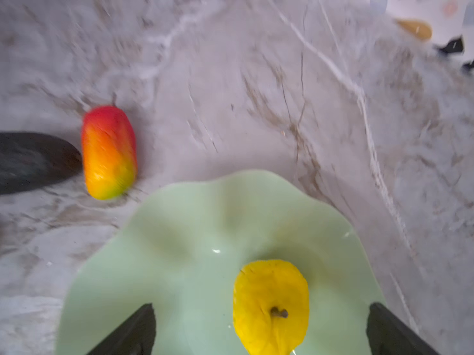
Depth of the red-orange-yellow fruit at 109,139 from the viewer?
[A] 0.190 meters
[B] 0.135 meters
[C] 0.374 meters
[D] 0.267 meters
=> [A]
Between the yellow fruit at 270,293 and the mint fruit bowl at 201,228, which is nearer the lens?
[A] the mint fruit bowl
[B] the yellow fruit
=> [B]
Please estimate the real-world length of the red-orange-yellow fruit at 109,139, taking its longest visible dimension.
[A] 0.022 meters
[B] 0.011 meters
[C] 0.041 meters
[D] 0.079 meters
=> [D]
Work out how far the dark oval fruit at 5,163 is from the camera's viewpoint.
[A] 0.088 meters
[B] 0.170 meters
=> [B]
